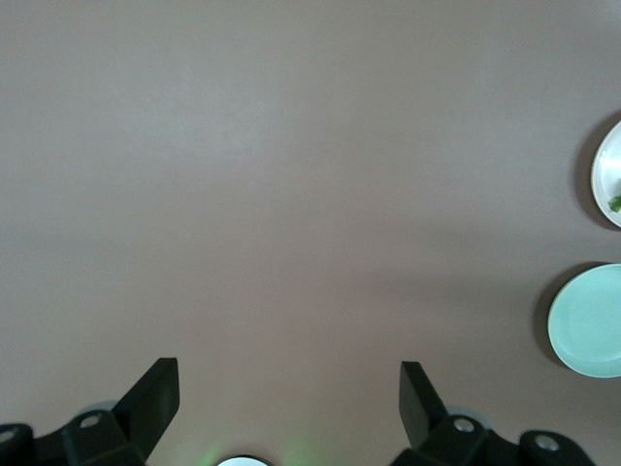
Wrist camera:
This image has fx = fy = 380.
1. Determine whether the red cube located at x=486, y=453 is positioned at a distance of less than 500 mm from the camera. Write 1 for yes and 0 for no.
not found
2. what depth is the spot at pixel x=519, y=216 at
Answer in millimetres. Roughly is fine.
612
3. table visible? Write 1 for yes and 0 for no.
1
